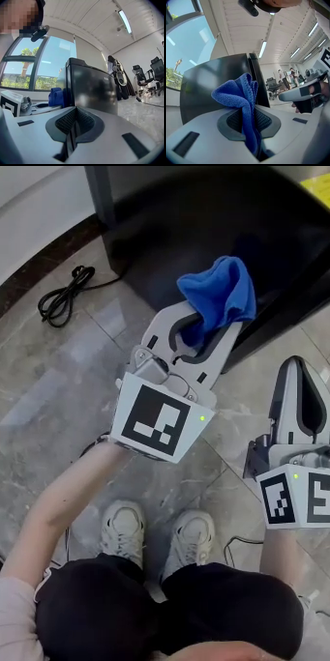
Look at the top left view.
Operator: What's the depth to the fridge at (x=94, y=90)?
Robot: Around 18.9 cm.
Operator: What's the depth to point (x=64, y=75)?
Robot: Around 18.2 cm.
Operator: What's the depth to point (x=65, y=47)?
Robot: Around 124.3 cm.
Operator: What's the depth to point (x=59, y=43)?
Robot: Around 114.4 cm.
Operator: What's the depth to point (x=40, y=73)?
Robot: Around 73.9 cm.
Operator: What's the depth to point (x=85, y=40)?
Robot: Around 180.1 cm.
